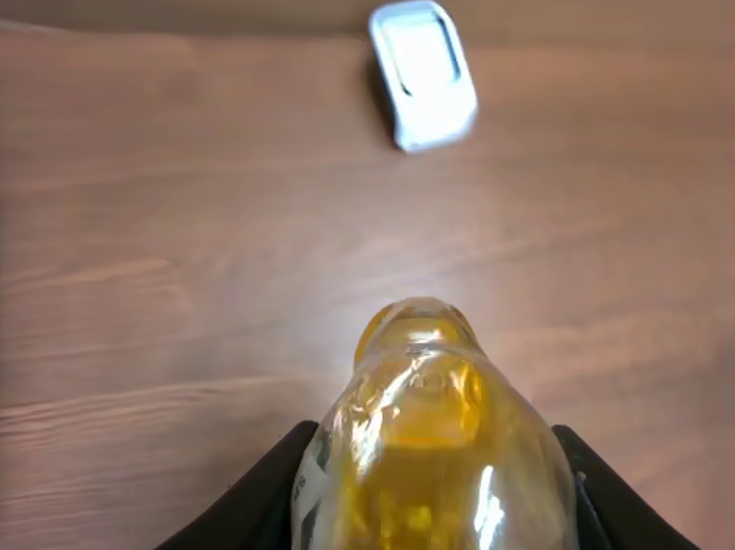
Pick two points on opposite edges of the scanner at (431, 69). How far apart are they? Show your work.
Actual size ≈ 9.8 cm
Edge pixels: (379, 84), (465, 61)
Size in the image = sqrt((465 - 379)^2 + (84 - 61)^2) = 89 px
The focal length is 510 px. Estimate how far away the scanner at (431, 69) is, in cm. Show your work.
Distance from the camera = focal length * actual size / size in the image = 510 * 9.8 / 89 = 56.2 cm
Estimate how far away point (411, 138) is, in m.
0.547
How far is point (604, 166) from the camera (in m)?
0.647
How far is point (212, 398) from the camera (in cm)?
46.7
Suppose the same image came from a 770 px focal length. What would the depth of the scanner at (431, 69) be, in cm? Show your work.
Distance from the camera = focal length * actual size / size in the image = 770 * 9.8 / 89 = 84.8 cm
